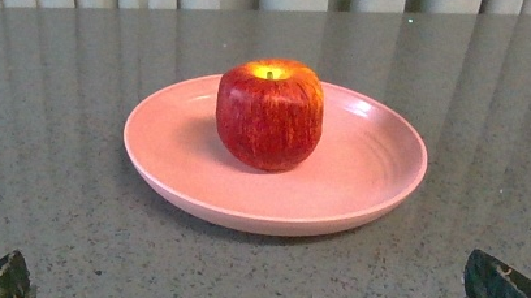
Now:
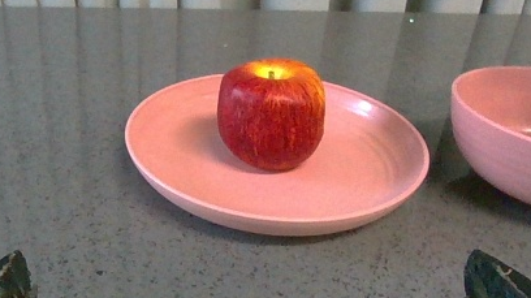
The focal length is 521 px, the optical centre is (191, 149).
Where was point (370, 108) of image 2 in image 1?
[368, 108]
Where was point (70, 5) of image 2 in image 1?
[70, 6]
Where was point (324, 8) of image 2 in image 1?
[323, 8]
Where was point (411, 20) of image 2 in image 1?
[410, 20]
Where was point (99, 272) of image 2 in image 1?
[98, 272]
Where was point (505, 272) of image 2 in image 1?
on the gripper
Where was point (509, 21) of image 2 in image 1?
[508, 21]
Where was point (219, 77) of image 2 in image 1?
[218, 77]
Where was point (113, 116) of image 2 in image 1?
[112, 117]
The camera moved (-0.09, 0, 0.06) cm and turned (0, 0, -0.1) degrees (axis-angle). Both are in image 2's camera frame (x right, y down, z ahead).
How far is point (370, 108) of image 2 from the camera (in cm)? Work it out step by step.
Match in image 1: (368, 108)
Lens distortion: small
Without the rotation = (368, 108) rotated by (0, 0, 0.1) degrees = (368, 108)
Parallax in x = 368 - 370 = -2 px, too small to triangulate
Depth ~ 38.7 cm
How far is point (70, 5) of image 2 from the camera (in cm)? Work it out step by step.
Match in image 1: (70, 6)
Lens distortion: small
Without the rotation = (70, 6) rotated by (0, 0, 0.1) degrees = (70, 6)
Parallax in y = 6 - 5 = 1 px, too small to triangulate
Depth ~ 72.2 cm
